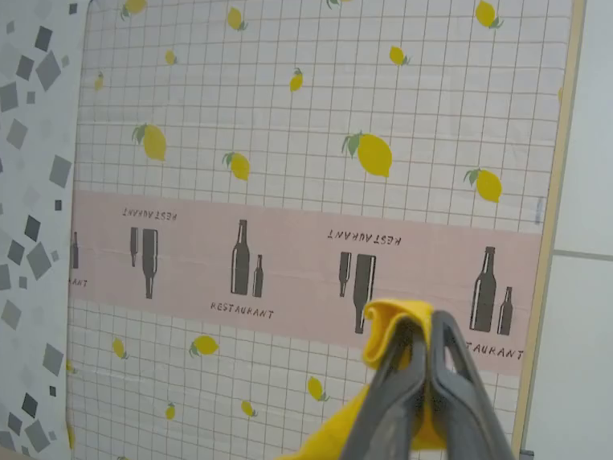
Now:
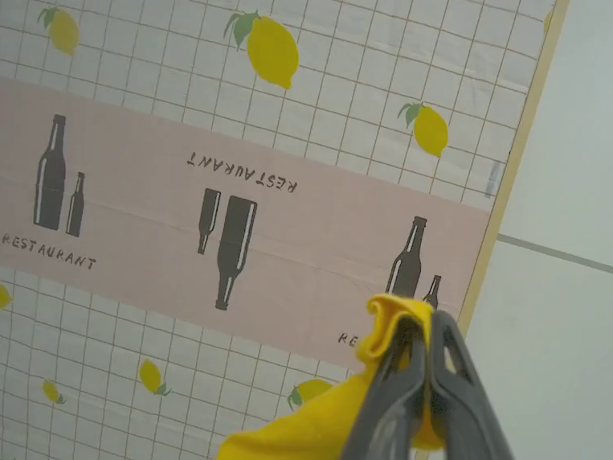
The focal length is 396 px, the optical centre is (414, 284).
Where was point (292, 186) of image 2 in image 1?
[398, 241]
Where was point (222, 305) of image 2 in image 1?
[359, 330]
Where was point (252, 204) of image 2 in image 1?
[373, 257]
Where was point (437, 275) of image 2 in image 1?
[508, 287]
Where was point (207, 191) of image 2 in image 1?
[342, 254]
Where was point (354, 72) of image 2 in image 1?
[430, 157]
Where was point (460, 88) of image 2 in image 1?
[505, 153]
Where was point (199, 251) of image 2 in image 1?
[341, 295]
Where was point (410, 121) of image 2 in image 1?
[472, 181]
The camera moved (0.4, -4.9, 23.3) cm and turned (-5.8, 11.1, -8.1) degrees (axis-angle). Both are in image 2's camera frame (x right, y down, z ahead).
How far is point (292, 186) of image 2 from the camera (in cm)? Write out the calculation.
Same point in image 1: (398, 241)
Lens distortion: small
Without the rotation = (398, 241) rotated by (5.8, -11.1, 8.1) degrees = (328, 191)
Parallax in x = 328 - 292 = 36 px
Pixels from centre = 328 - 414 = -86 px
Depth = (focal length * move right - pixels from centre * move ahead) / parallax = (396 * 0.4 - (-86) * 23.3) / 36 = (158.4 - (-2003.8)) / 36 = 2162.2 / 36 = 60.1 cm
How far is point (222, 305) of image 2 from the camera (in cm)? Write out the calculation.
Same point in image 1: (359, 330)
Lens distortion: small
Without the rotation = (359, 330) rotated by (5.8, -11.1, 8.1) degrees = (275, 277)
Parallax in x = 275 - 222 = 53 px
Pixels from centre = 275 - 414 = -139 px
Depth = (focal length * move right - pixels from centre * move ahead) / parallax = (396 * 0.4 - (-139) * 23.3) / 53 = (158.4 - (-3238.7)) / 53 = 3397.1 / 53 = 64.1 cm
